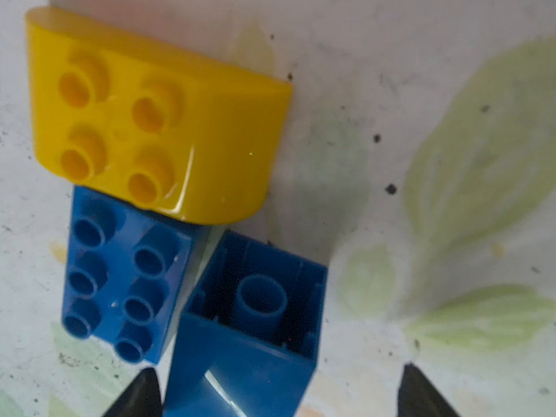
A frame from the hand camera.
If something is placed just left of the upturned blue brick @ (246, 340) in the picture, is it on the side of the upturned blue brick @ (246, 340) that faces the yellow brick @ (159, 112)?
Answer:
yes
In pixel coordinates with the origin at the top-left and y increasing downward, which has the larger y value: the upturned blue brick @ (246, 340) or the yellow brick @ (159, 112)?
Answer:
the upturned blue brick
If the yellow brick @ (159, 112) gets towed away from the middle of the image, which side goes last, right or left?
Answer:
right
